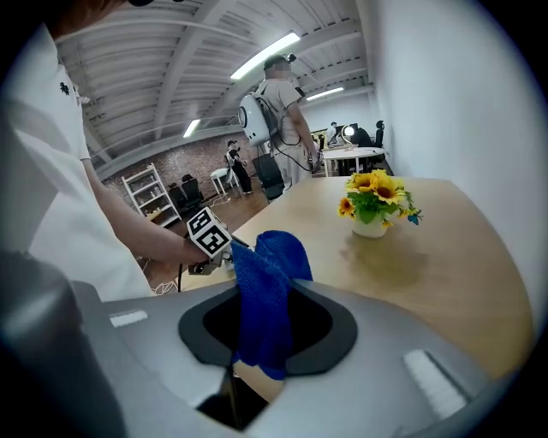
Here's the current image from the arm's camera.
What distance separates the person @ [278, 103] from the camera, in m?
That's 0.783 m.

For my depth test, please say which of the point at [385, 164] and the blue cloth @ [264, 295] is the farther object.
Farther: the point at [385, 164]

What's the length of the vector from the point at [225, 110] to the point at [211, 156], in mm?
It's about 1734 mm.

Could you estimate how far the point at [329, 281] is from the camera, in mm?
250 mm.

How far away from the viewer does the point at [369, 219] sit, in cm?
26.1 cm.

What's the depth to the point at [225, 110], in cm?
It's roughly 330.8 cm from the lens.

